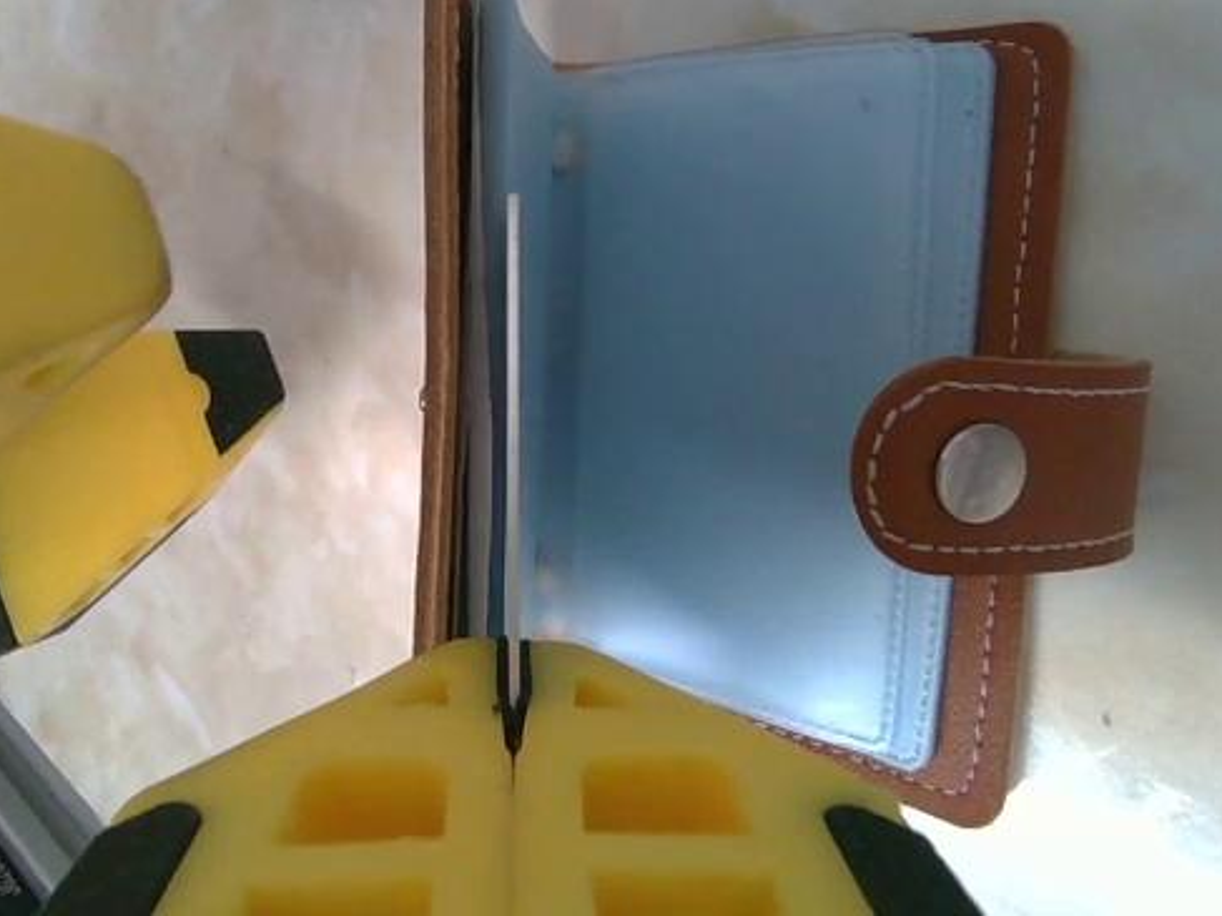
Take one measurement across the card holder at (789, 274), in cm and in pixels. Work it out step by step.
Actual size ≈ 8.2 cm
Edge pixels: (431, 317), (1138, 450)
Size in pixels = √((1138 - 431)² + (450 - 317)²) = 719 px
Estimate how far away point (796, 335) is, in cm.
13.4
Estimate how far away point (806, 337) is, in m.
0.133
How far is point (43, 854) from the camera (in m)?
0.316
